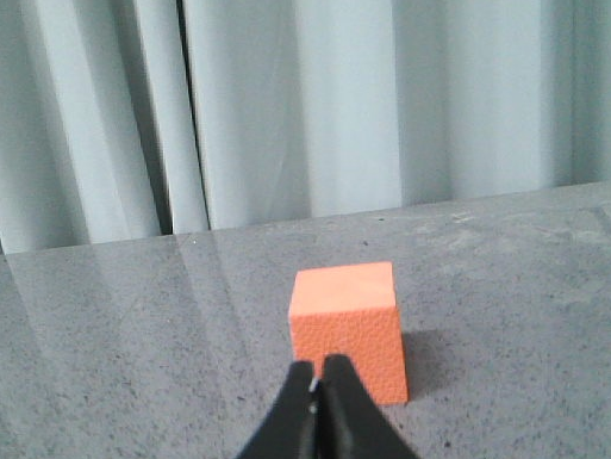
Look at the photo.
The remaining forward travel before the fingers are even with the orange block is 17.7cm.
Compared with the fingertips, the orange block sits off to the side by 0.9cm to the right.
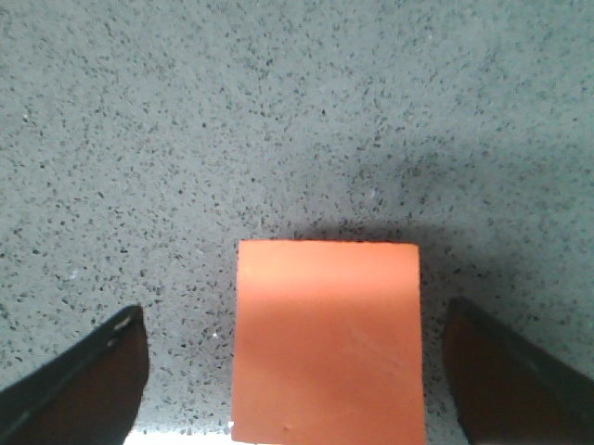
The remaining forward travel before the fingers are even with the orange block is 1.8cm.
Compared with the fingertips, the orange block sits off to the side by 0.8cm to the right.
